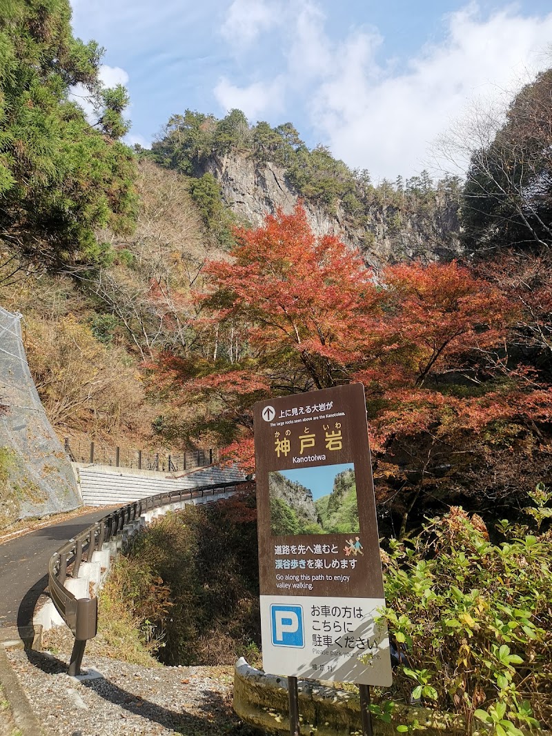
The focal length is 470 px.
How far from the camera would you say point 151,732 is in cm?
404

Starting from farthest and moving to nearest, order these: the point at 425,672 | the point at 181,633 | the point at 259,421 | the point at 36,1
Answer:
the point at 181,633 → the point at 36,1 → the point at 259,421 → the point at 425,672

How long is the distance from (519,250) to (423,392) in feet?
33.9

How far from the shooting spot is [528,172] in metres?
16.3

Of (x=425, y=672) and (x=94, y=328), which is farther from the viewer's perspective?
(x=94, y=328)

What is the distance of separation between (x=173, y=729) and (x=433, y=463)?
32.1 feet

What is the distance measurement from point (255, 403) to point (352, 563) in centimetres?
145

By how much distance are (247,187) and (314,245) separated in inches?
1768

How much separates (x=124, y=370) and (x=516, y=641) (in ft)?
87.9

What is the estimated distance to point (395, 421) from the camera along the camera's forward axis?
9641 mm

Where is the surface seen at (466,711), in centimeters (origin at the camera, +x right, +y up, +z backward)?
(113, -204, -278)

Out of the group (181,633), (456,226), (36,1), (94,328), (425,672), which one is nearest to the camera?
(425,672)

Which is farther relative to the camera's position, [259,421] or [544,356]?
[544,356]

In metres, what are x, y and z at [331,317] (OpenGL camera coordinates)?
(1.25, 1.14, -10.59)

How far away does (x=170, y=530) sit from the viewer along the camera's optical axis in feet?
48.2

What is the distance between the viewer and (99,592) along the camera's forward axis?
898cm

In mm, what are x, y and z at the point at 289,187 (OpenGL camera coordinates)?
(1636, 21987, -57062)

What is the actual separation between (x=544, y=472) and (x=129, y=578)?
9401mm

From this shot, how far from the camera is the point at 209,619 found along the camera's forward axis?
11.6 metres

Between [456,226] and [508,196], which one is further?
[456,226]

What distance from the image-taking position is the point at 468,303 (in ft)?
32.2

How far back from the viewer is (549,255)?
13141 millimetres

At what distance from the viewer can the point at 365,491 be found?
10.3 ft
